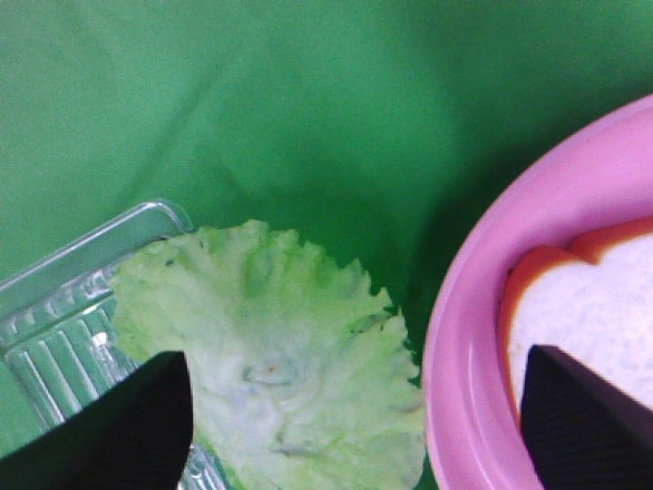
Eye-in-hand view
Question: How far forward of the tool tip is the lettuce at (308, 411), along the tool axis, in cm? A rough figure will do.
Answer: 4

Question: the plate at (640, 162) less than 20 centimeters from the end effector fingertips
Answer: yep

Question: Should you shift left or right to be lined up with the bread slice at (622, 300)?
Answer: right

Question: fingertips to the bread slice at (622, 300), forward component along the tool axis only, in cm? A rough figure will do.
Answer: 5

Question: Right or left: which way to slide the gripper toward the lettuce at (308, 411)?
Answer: left

